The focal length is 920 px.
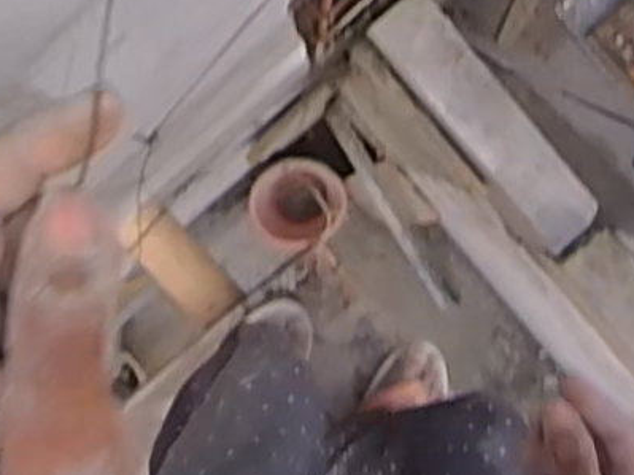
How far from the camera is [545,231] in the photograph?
111.5 centimetres

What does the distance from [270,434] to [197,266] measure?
0.60m

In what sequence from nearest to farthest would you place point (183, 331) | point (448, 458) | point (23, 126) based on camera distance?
point (23, 126), point (448, 458), point (183, 331)

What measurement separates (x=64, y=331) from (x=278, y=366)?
0.53m

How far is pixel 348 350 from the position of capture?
1226 millimetres

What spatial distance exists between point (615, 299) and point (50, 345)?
1000 millimetres

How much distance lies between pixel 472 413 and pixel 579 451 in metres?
0.30

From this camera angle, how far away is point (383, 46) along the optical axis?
3.572ft

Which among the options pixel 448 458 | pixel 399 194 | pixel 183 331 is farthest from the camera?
pixel 399 194

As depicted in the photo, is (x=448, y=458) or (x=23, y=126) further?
(x=448, y=458)

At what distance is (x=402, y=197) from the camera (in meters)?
2.82

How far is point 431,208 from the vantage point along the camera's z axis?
2.93 metres

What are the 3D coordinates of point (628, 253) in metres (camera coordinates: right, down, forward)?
(0.389, 0.020, 1.127)

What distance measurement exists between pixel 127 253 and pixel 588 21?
683 millimetres

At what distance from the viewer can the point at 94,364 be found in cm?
22.4

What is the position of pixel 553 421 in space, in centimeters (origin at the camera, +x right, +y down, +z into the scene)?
(13.2, 10.3, 50.8)

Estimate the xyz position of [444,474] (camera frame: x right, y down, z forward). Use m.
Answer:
(0.101, 0.187, 0.728)

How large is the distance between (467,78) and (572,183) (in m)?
0.18

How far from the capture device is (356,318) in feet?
4.03

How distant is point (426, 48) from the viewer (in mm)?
1075

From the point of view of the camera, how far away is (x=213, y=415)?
723 mm
